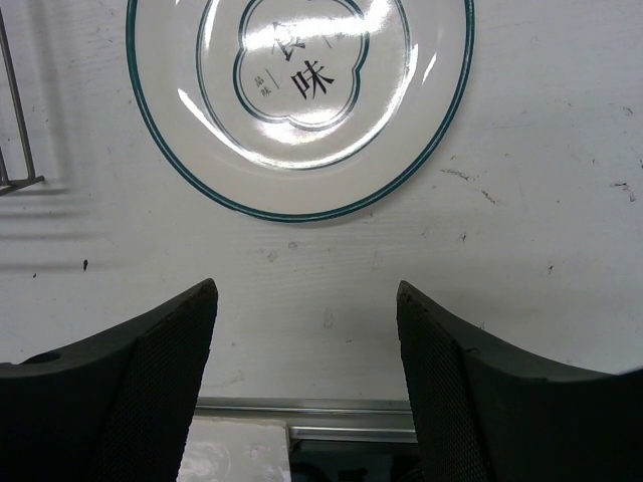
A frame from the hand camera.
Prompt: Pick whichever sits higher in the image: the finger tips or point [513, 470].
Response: the finger tips

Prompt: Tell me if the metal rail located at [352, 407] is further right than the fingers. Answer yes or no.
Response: yes

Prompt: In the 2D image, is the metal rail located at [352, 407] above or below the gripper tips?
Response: below

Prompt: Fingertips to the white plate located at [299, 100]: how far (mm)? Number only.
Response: 116

